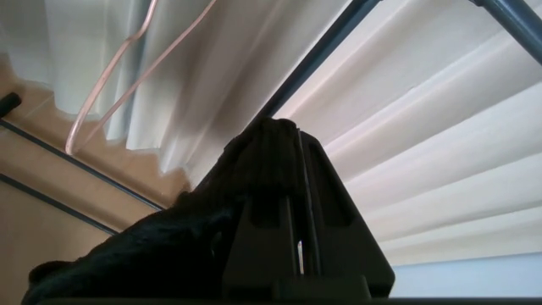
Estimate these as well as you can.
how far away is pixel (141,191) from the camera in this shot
Maybe 116.4 cm.
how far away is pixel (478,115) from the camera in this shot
Maybe 56.5 cm.
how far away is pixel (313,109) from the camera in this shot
Maybe 78.1 cm.
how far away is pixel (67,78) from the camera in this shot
Maybe 97.0 cm.
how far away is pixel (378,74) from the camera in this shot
Maybe 60.6 cm.
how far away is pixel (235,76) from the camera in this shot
Maybe 78.9 cm.
